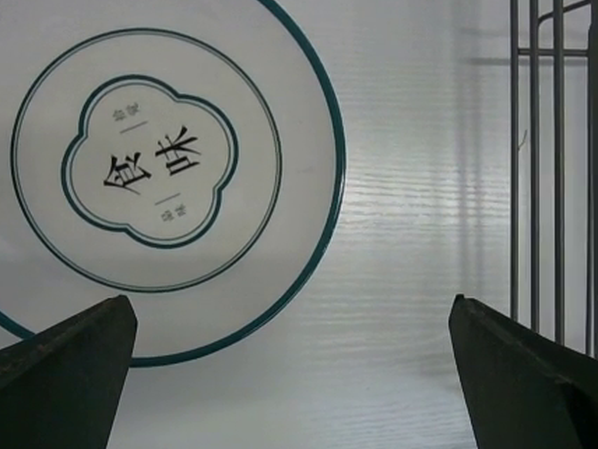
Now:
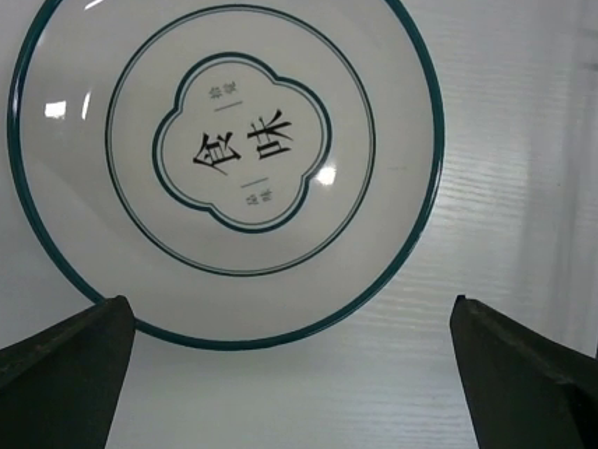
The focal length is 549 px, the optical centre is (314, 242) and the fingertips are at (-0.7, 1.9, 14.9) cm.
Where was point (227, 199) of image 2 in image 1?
[142, 217]
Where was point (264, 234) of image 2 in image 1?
[182, 248]
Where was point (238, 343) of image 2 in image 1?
[168, 357]
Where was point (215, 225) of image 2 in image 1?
[133, 244]
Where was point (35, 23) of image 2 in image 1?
out of view
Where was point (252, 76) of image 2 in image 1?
[154, 96]
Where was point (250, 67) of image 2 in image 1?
[151, 88]
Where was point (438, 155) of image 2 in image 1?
[340, 155]
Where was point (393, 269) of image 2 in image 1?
[310, 268]
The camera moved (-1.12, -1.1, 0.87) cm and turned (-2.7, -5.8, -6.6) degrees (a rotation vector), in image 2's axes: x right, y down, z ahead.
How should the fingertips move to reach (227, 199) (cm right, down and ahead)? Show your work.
In image 1: (142, 217)
Lens distortion: small
With the camera's turn undone = (142, 217) rotated by (2.7, 5.8, 6.6) degrees = (206, 176)
Parallax in y = 176 − 199 = -23 px
Pixels from centre = 176 − 242 = -66 px
Depth = (focal length × move down − pixels from centre × move ahead) / parallax = (549 × (-1.1) − (-66) × 0.87) / (-23) = (-603.9 − (-57.42)) / (-23) = -546.48 / (-23) = 23.8 cm
Right of the camera = (x − centre x) × depth / focal length = (227 − 314) × 23.8 / 549 = -3.8 cm
Down from the camera = (y − centre y) × depth / focal length = (199 − 242) × 23.8 / 549 = -1.9 cm
Offset = (right, down, depth) − fingertips = (-3.8, -1.9, 23.8) − (-0.7, 1.9, 14.9) = (-3.1, -3.8, 8.9) cm
Would closing now pinch that exact spot? no
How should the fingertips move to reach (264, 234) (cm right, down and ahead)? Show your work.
In image 1: (182, 248)
Lens distortion: small
With the camera's turn undone = (182, 248) rotated by (2.7, 5.8, 6.6) degrees = (241, 210)
Parallax in y = 210 − 234 = -24 px
Pixels from centre = 210 − 242 = -32 px
Depth = (focal length × move down − pixels from centre × move ahead) / parallax = (549 × (-1.1) − (-32) × 0.87) / (-24) = (-603.9 − (-27.84)) / (-24) = -576.06 / (-24) = 24.0 cm
Right of the camera = (x − centre x) × depth / focal length = (264 − 314) × 24.0 / 549 = -2.2 cm
Down from the camera = (y − centre y) × depth / focal length = (234 − 242) × 24.0 / 549 = -0.3 cm
Offset = (right, down, depth) − fingertips = (-2.2, -0.3, 24.0) − (-0.7, 1.9, 14.9) = (-1.5, -2.2, 9.1) cm
Would closing now pinch that exact spot? no
